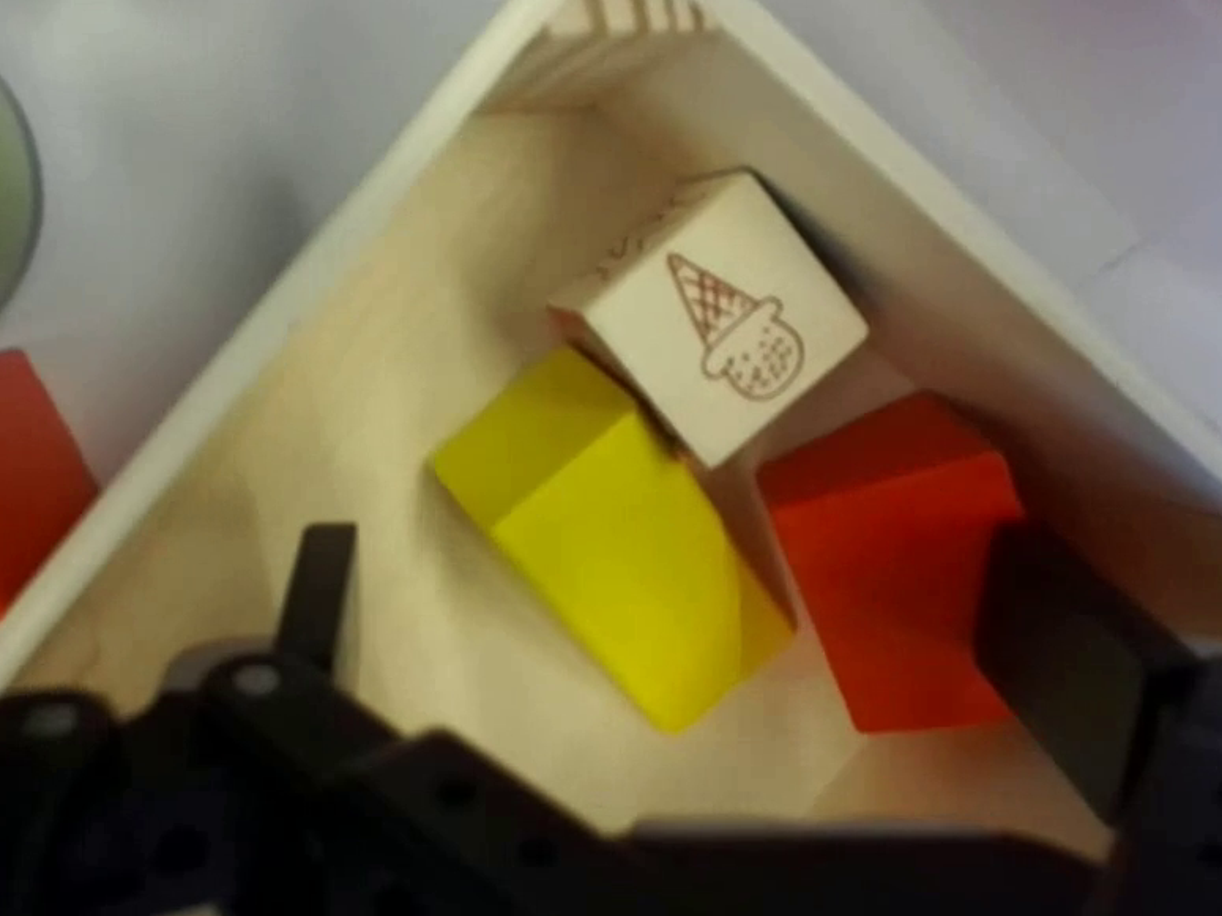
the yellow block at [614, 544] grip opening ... 27 mm
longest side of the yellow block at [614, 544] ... 55 mm
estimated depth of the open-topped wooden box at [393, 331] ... 177 mm
